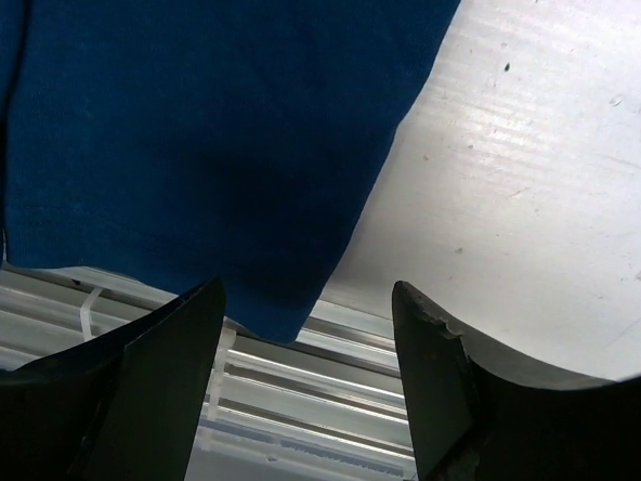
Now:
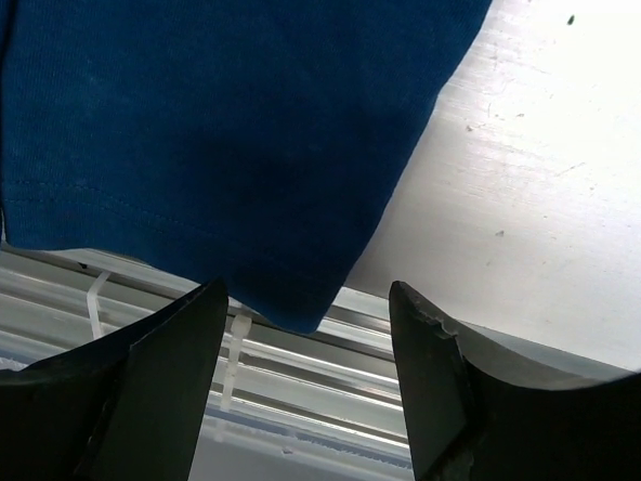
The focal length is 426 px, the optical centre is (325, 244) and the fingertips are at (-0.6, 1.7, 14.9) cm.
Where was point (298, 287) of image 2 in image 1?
[276, 300]
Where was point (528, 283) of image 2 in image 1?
[487, 295]
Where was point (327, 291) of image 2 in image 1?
[306, 301]
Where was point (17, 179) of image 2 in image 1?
[19, 204]
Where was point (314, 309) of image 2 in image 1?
[292, 321]
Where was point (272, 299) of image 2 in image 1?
[255, 309]
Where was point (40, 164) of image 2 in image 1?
[40, 190]
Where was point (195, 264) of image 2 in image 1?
[181, 280]
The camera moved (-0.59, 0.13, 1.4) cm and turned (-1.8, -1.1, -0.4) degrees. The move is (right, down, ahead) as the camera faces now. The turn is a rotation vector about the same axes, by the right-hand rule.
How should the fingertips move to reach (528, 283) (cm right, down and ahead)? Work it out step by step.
In image 1: (487, 295)
Lens distortion: small
Without the rotation = (487, 295) rotated by (1.8, 1.1, 0.4) degrees = (496, 283)
Shift in x = 496 − 528 = -32 px
Pixels from centre = 496 − 325 = 171 px
Depth = (focal length × move right − pixels from centre × move ahead) ÷ shift = (426 × (-0.59) − 171 × 1.4) ÷ (-32) = (-251.34 − 239.4) ÷ (-32) = -490.74 ÷ (-32) = 15.3 cm
Right of the camera = (x − centre x) × depth ÷ focal length = (528 − 325) × 15.3 ÷ 426 = 7.3 cm
Down from the camera = (y − centre y) × depth ÷ focal length = (283 − 244) × 15.3 ÷ 426 = 1.4 cm
From the fingertips = (right, down, depth) − fingertips = (7.3, 1.4, 15.3) − (-0.6, 1.7, 14.9) = (7.9, -0.3, 0.4) cm
Would the fingertips close on that exact spot? no
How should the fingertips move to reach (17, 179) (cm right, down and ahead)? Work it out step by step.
In image 1: (19, 204)
Lens distortion: small, but there's too little parallax to triangulate reliably
Depth ≈ 13.0 cm
Right of the camera = (x − centre x) × depth ÷ focal length = (17 − 325) × 13.0 ÷ 426 = -9.4 cm
Down from the camera = (y − centre y) × depth ÷ focal length = (179 − 244) × 13.0 ÷ 426 = -2.0 cm
From the fingertips = (right, down, depth) − fingertips = (-9.4, -2.0, 13.0) − (-0.6, 1.7, 14.9) = (-8.8, -3.7, -1.9) cm
Would the fingertips close on that exact spot? no
